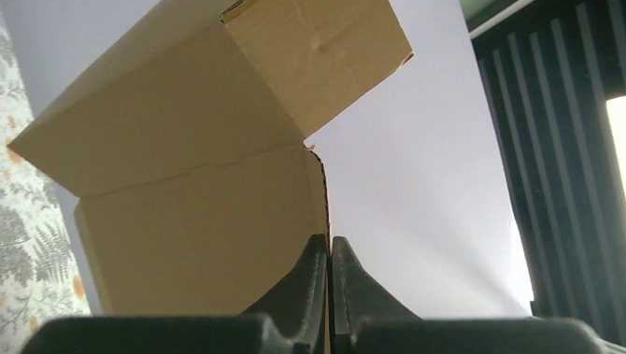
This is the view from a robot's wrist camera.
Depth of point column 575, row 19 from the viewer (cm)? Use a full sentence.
Relative to the camera, point column 575, row 19 sits at a depth of 192.1 centimetres.
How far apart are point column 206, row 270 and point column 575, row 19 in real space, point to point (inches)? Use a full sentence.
The segment joining point column 206, row 270 and point column 575, row 19 has a length of 91.8 inches.
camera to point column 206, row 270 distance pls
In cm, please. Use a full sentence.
The distance from the camera to point column 206, row 270 is 21.5 centimetres.
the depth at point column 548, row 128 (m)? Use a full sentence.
In camera coordinates, point column 548, row 128 has a depth of 2.255 metres.
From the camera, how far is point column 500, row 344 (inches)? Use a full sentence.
The camera is separated from point column 500, row 344 by 1.2 inches.
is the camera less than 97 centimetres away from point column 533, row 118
no
